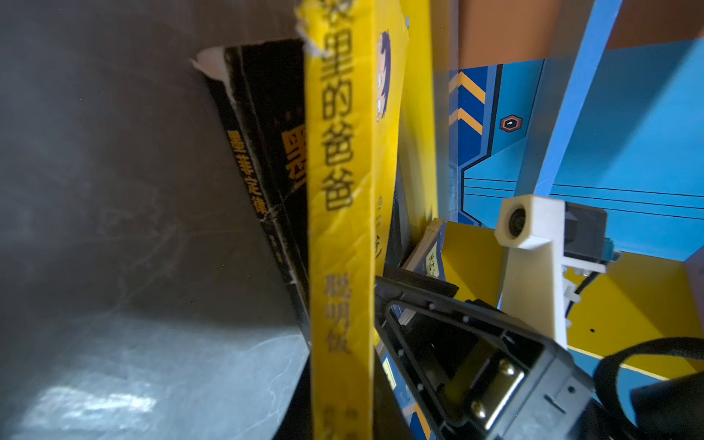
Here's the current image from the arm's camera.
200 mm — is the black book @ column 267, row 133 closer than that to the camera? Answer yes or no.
yes
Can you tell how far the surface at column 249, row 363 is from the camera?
about 136 mm
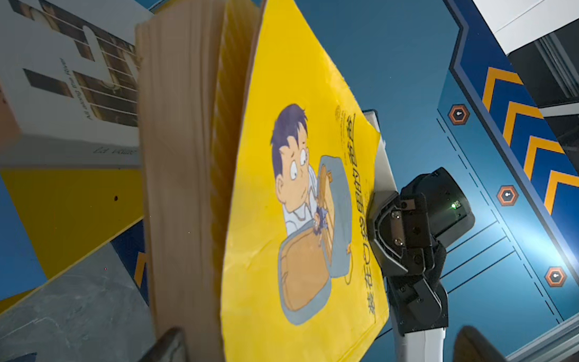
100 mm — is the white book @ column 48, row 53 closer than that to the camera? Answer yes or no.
no
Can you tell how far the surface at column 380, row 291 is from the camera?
about 280 mm
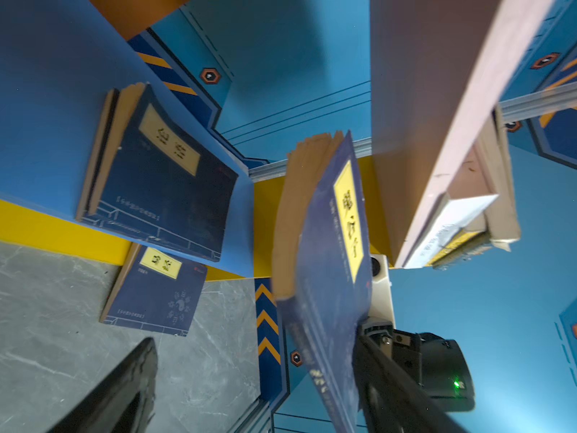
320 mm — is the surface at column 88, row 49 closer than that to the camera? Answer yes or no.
yes
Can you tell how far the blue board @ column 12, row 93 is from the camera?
about 147 mm
